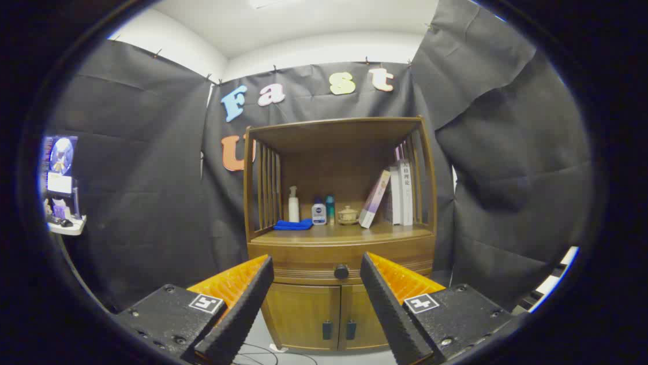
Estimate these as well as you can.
<question>I'm wondering how far the point at (186, 167) is from the point at (402, 144). Measure in centimetres.</question>
<answer>131.3 centimeters</answer>
<question>The point at (445, 146) and the point at (239, 146): which of them is farther from the lens?</question>
<answer>The point at (239, 146)</answer>
<question>Depth to the point at (364, 149), please. Measure in centimetres.</question>
<answer>82.1 centimeters</answer>
<question>At what distance from the camera does the point at (400, 78) appear? Measure in centimetres.</question>
<answer>136.5 centimeters</answer>
<question>How far back from the lens is the point at (402, 144)? Measure in centimetres.</question>
<answer>70.7 centimeters</answer>
<question>How far off is the point at (186, 167) from whoever took this picture? Measure in centimetres.</question>
<answer>102.2 centimeters</answer>
<question>What's the length of the vector from the point at (364, 149) to the point at (239, 146)? Measure in centimetres.</question>
<answer>87.5 centimeters</answer>
<question>How far is the point at (403, 275) from where the picture was taken? Measure in centimetres.</question>
<answer>10.0 centimeters</answer>
